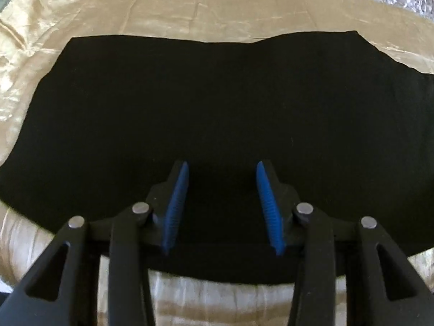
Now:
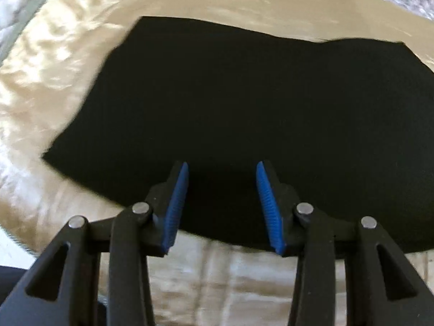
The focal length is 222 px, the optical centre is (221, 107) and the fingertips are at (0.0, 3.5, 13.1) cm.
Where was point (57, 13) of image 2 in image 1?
out of view
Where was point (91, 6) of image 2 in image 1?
[28, 33]
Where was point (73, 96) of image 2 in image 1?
[12, 127]
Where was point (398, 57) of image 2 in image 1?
[352, 46]
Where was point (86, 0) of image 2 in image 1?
[23, 27]
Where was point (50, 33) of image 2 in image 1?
out of view
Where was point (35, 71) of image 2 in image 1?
out of view
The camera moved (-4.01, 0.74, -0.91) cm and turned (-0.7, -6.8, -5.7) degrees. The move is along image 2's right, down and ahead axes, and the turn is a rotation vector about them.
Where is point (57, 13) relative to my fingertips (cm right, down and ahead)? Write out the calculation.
In image 1: out of view, so can't triangulate
Depth ≈ 17.1 cm
Right of the camera ≈ -17.3 cm
Down from the camera ≈ -10.0 cm
Offset = (right, down, depth) - fingertips = (-17.3, -10.0, 17.1) - (0.0, 3.5, 13.1) = (-17.3, -13.5, 4.0) cm
Would the fingertips close on that exact spot? no
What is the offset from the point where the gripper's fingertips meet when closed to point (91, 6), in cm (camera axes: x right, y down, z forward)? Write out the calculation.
In image 1: (28, 33)
Lens distortion: too large to triangulate
Depth ≈ 20.4 cm
Right of the camera ≈ -15.0 cm
Down from the camera ≈ -11.6 cm
Offset = (right, down, depth) - fingertips = (-15.0, -11.6, 20.4) - (0.0, 3.5, 13.1) = (-15.0, -15.1, 7.3) cm
Would the fingertips close on that exact spot? no
